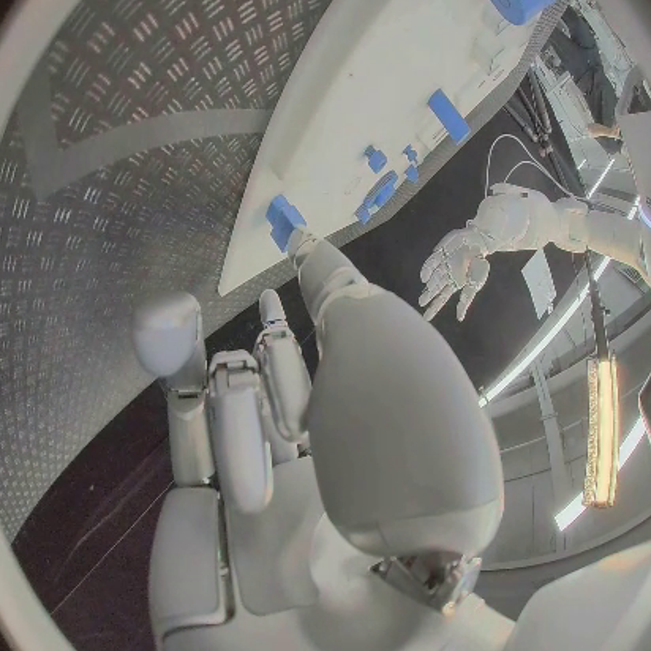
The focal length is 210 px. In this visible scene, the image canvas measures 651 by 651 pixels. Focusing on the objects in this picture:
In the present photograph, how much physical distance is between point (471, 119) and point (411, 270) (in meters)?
0.709

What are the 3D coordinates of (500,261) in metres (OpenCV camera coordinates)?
(0.936, -0.281, 0.895)

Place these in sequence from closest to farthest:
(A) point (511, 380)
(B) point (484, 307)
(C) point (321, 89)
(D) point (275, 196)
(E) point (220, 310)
(C) point (321, 89) → (D) point (275, 196) → (E) point (220, 310) → (B) point (484, 307) → (A) point (511, 380)

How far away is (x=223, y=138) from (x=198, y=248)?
0.200ft

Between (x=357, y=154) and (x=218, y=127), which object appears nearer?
(x=218, y=127)

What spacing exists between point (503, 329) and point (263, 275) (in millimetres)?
1338

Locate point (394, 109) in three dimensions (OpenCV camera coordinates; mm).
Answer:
(43, -111, 106)

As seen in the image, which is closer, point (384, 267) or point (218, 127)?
point (218, 127)

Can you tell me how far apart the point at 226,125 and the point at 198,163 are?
0.68 inches

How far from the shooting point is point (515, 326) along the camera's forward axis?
37.62 inches

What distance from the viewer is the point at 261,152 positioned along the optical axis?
0.091 m

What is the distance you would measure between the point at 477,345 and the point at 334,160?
4.273ft

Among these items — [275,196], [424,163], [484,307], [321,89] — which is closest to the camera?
[321,89]

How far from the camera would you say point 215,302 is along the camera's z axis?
0.626ft

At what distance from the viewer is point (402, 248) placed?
3.309 ft

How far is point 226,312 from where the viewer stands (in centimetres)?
23.1

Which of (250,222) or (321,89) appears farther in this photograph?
(250,222)

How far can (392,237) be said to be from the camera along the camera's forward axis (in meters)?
1.005

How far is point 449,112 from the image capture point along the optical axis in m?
0.115

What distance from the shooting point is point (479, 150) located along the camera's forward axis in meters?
0.590

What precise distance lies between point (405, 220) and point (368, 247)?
0.214m

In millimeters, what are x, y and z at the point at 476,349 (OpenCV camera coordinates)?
(887, 115, 1064)

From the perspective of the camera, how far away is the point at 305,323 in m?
0.926
